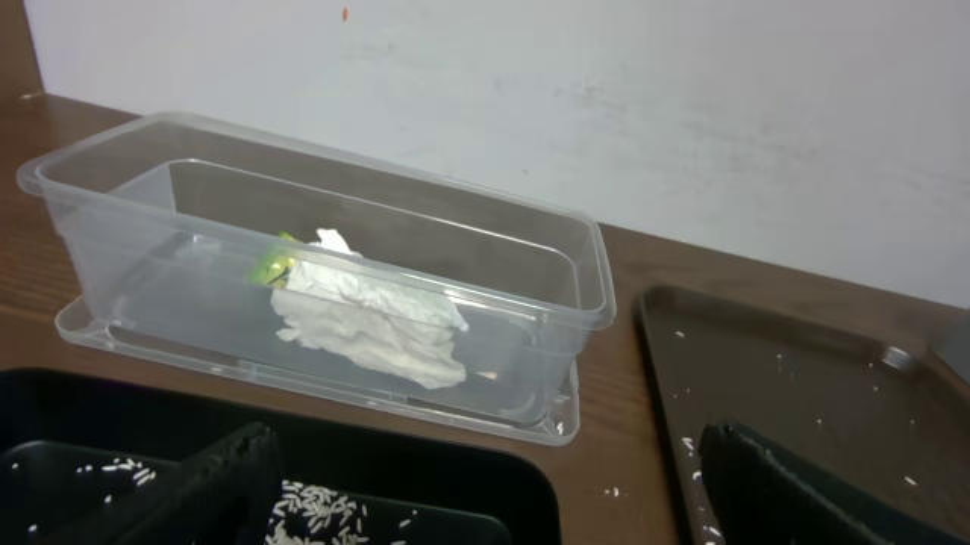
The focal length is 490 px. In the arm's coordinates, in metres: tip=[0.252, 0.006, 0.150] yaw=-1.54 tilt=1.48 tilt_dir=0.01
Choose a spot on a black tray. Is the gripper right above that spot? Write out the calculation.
Black tray: at (79, 421)
Going straight down, the gripper lands: below the image
Error right in the image ≈ -0.166 m
Error up in the image ≈ 0.099 m
Image right, in the arm's axes = (cos(yaw), sin(yaw)) = (cos(-1.54), sin(-1.54)) = (0.031, -1.000)
Image up, in the arm's axes = (-sin(yaw), cos(yaw)) = (1.000, 0.031)
Move = error right * image right + error up * image up = -0.166 * (0.031, -1.000) + 0.099 * (1.000, 0.031) = (0.094, 0.169) m
New position = tip + move = (0.252, 0.006) + (0.094, 0.169) = (0.346, 0.175) m
Length of the move = sqrt(0.094^2 + 0.169^2) = 0.193 m
Lined up (within 0.02 m)? 0.193 >= 0.02, so no
